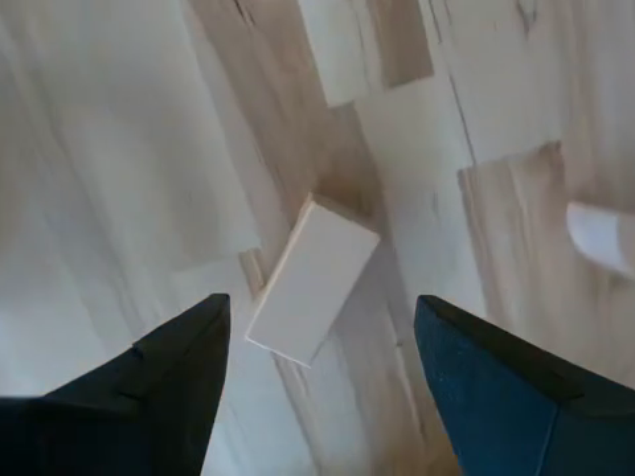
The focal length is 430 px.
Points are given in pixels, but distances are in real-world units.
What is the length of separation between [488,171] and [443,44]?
55 millimetres

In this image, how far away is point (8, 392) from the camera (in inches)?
8.06

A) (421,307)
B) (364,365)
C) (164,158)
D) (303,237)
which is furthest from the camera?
(364,365)

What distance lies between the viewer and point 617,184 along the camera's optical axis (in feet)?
0.615

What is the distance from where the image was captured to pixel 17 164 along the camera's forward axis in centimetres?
17.8

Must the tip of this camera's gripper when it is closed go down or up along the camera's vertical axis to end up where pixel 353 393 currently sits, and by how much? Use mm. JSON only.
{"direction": "down", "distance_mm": 56}

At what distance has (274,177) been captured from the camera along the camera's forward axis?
0.183 metres

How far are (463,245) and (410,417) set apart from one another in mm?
90

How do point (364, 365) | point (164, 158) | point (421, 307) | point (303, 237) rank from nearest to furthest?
1. point (421, 307)
2. point (303, 237)
3. point (164, 158)
4. point (364, 365)

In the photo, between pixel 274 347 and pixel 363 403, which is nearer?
pixel 274 347

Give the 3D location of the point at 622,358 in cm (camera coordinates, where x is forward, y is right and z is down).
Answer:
(20.8, 14.3, 5.7)

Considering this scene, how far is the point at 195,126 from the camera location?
6.95 inches

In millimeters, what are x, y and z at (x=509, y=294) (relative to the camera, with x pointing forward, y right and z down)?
(199, 87, 25)

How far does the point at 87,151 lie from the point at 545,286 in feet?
0.690

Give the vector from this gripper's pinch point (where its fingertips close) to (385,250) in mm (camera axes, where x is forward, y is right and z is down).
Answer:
(82, 26, -15)

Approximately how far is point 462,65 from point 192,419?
16.3cm

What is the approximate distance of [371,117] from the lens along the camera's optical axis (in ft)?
0.583

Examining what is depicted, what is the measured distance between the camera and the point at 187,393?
0.232 ft

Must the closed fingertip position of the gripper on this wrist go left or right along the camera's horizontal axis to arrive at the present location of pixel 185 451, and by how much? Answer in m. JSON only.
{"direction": "left", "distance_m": 0.026}

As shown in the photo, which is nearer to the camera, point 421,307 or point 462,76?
point 421,307

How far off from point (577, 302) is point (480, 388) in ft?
0.489

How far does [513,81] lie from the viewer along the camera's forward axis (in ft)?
0.578

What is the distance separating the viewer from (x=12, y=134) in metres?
0.175

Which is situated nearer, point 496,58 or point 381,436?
point 496,58

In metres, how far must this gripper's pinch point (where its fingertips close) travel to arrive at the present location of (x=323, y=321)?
0.060

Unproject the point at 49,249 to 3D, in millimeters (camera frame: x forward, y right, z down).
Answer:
(187, -122, 5)

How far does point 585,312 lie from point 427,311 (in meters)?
0.141
